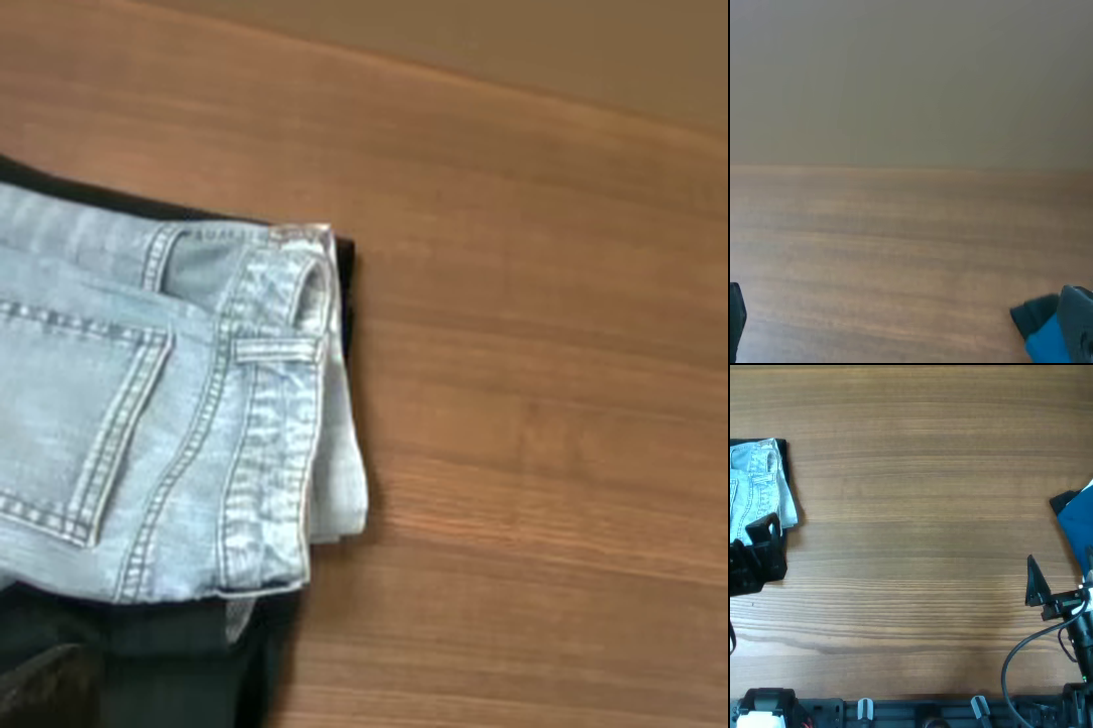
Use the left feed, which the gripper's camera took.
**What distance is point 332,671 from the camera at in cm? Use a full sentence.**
The photo places point 332,671 at a depth of 44.3 cm.

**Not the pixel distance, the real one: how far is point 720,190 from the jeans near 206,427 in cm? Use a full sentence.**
Measured point to point, point 720,190 and the jeans near 206,427 are 42.9 cm apart.

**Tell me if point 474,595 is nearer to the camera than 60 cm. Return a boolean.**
True

